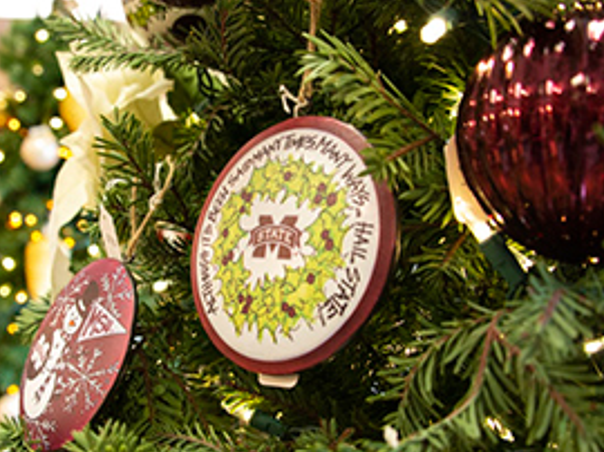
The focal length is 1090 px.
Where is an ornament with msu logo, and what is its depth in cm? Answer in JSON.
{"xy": [291, 247], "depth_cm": 41.8}
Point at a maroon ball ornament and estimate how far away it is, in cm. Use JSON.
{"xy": [562, 121], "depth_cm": 34.5}
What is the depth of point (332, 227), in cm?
40.8
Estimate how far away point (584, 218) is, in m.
0.347
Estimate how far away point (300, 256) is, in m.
0.415
